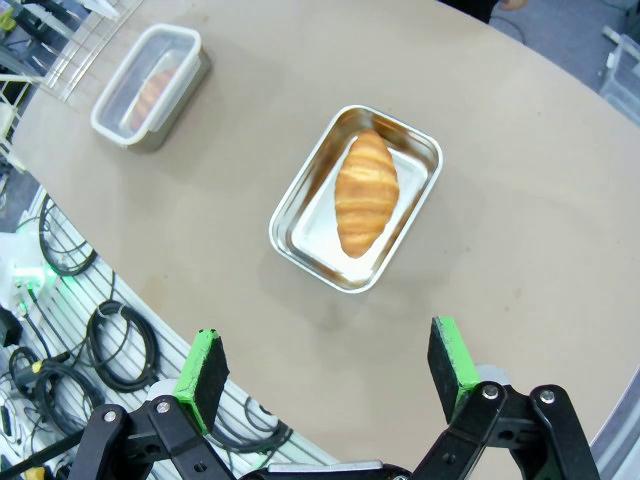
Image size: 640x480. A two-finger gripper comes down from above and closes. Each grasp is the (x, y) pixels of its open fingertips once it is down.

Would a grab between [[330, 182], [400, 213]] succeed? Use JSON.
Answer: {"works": true}

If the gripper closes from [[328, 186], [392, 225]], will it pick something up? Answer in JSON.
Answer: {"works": true}

